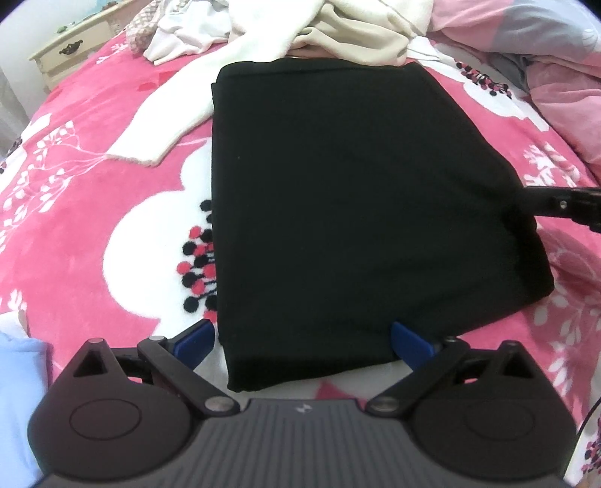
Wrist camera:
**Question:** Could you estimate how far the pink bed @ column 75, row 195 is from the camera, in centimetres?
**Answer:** Estimated at 19.7 centimetres.

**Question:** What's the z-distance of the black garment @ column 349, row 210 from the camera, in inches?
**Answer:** Estimated at 6.7 inches.

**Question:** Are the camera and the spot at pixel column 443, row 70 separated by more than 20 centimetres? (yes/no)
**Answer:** Yes.

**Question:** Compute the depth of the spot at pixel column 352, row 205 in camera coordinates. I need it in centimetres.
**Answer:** Around 17.0 centimetres.

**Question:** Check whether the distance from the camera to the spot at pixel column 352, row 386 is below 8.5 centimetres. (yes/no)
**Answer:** No.

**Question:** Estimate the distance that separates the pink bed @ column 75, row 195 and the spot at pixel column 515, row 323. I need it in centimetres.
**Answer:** Around 38.1 centimetres.

